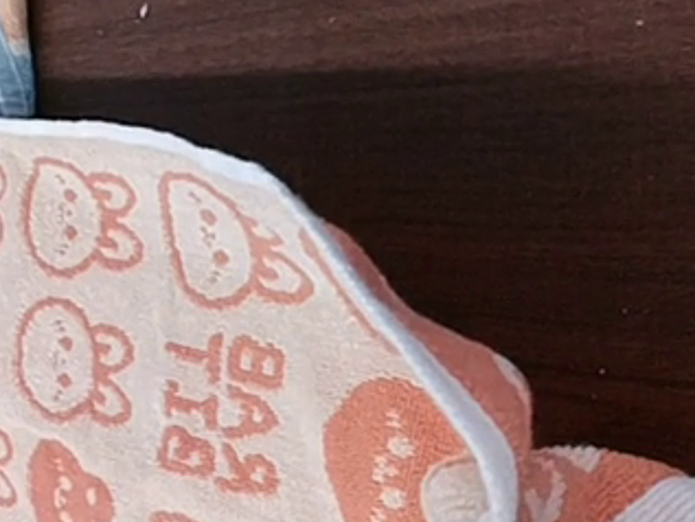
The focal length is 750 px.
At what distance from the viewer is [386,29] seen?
0.726 ft

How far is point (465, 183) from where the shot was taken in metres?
0.204

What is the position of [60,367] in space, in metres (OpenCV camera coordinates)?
(-0.119, 0.045, 0.290)

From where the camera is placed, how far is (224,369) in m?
0.248

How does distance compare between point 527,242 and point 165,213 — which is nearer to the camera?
point 527,242

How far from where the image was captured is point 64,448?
0.288 m

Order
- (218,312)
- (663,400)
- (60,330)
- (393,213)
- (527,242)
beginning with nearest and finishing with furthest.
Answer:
(663,400) → (527,242) → (393,213) → (218,312) → (60,330)

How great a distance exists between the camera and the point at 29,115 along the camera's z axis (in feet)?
1.009

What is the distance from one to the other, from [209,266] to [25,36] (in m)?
0.160

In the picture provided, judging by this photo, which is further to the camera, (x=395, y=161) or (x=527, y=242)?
(x=395, y=161)

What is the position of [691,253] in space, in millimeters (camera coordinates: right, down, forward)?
(85, -1, 171)

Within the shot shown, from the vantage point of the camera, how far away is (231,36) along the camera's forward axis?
255mm

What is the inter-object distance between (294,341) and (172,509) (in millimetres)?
83

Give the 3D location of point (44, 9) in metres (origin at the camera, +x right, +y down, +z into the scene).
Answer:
(-0.147, -0.112, 0.320)

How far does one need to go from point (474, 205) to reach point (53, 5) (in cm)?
23.1

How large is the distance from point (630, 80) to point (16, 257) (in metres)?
0.257

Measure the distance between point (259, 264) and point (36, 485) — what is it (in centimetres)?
15.8

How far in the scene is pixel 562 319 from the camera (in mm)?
187

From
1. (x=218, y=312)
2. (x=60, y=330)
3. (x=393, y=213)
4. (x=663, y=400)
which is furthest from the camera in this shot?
(x=60, y=330)

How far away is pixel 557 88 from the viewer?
0.192m

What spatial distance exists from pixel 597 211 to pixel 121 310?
0.178m

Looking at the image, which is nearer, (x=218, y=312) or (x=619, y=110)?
(x=619, y=110)

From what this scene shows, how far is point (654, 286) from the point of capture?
0.576ft
